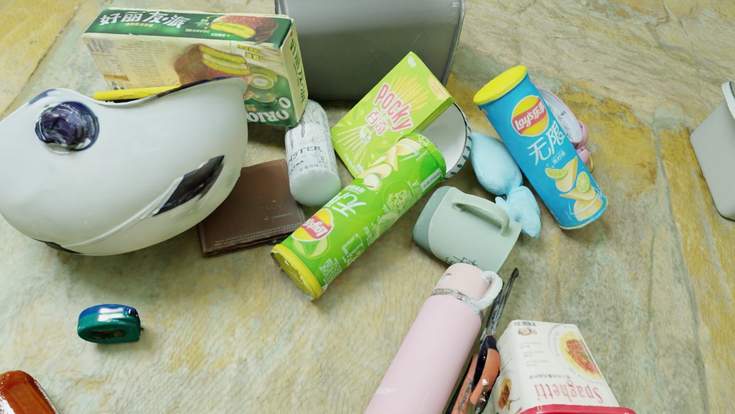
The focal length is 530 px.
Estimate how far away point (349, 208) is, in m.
0.56
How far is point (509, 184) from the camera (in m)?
0.67
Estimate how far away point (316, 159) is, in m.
0.61
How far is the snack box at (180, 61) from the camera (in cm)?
62.5
